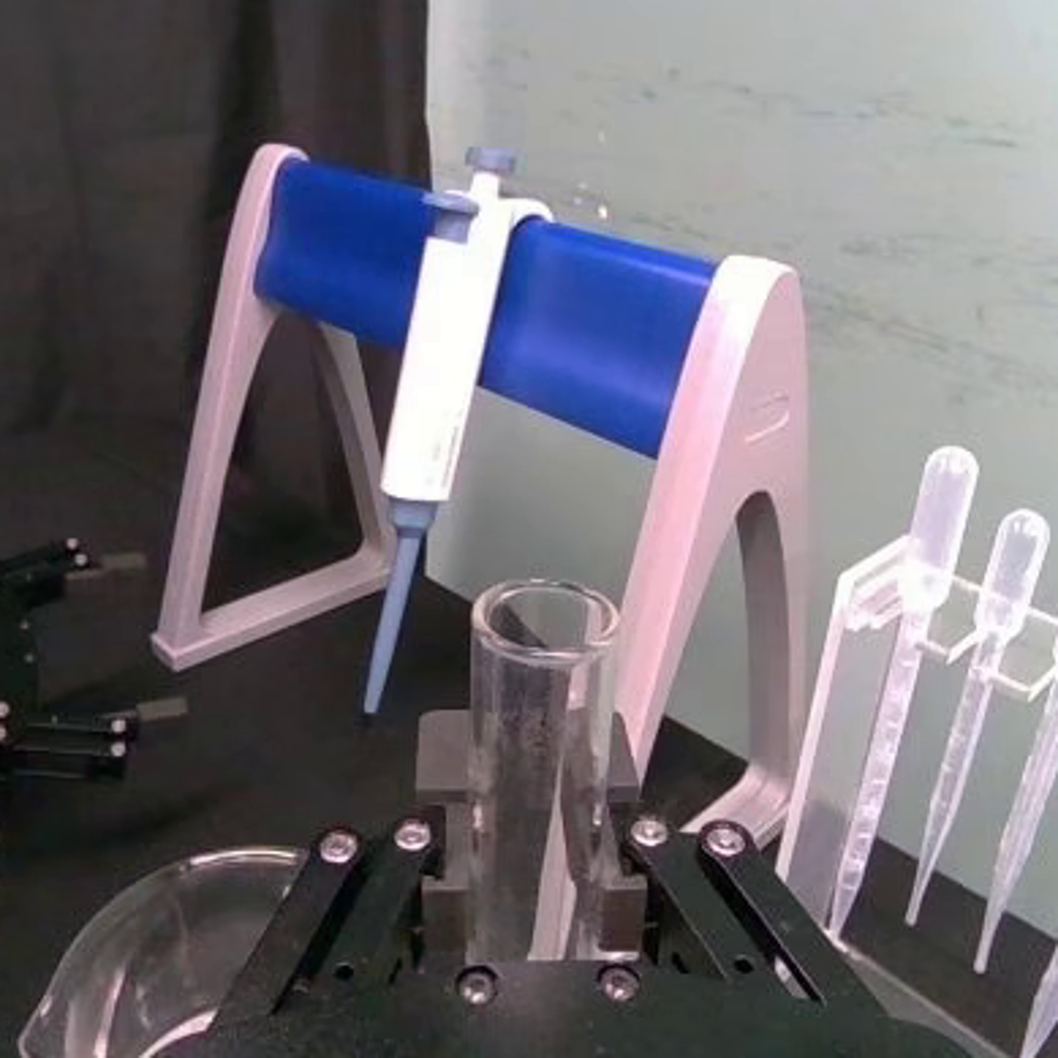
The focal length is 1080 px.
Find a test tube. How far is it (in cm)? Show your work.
Location: (539, 632)
Opposite edges: (472, 770), (607, 773)
Apparent size = sqrt((607 - 472)^2 + (773 - 770)^2) = 135 px
Physical size: about 1.7 cm
Depth = focal length * physical size / apparent size = 1080 * 1.7 / 135 = 13.6 cm
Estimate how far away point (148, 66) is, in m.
0.802
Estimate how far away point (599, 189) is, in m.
0.871
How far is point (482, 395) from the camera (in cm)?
102.7
